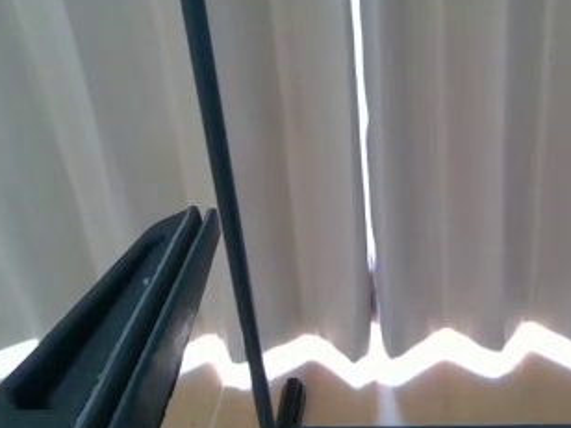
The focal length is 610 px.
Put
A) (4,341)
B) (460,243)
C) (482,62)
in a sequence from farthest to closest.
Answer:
1. (4,341)
2. (460,243)
3. (482,62)

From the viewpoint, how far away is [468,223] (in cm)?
96.6

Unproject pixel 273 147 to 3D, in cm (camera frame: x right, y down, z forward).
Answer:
(-1.6, -10.6, 98.5)

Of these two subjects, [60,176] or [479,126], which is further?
[60,176]

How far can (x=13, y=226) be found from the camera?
44.08 inches

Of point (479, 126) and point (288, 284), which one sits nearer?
point (479, 126)

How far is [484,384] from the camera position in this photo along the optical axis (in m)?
1.029

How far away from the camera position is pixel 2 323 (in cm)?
124.5

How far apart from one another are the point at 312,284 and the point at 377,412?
0.253 metres

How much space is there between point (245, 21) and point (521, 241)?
0.549m

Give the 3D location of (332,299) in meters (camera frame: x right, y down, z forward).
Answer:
(0.086, 0.151, 1.086)

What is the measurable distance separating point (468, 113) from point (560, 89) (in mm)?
138

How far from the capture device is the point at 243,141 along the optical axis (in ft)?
3.184

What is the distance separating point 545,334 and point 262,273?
53.2 cm

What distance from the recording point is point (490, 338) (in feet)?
3.459

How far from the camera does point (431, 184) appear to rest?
0.958 meters

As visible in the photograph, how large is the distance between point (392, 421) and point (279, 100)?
1.822ft

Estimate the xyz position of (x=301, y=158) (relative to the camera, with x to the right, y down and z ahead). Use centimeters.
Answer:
(2.8, -8.9, 98.3)

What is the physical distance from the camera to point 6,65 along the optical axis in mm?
1003

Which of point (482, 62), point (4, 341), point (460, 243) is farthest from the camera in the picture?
point (4, 341)

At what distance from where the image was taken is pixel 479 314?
1039 millimetres

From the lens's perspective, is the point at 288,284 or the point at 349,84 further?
the point at 288,284

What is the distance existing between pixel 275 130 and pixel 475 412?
0.572 metres
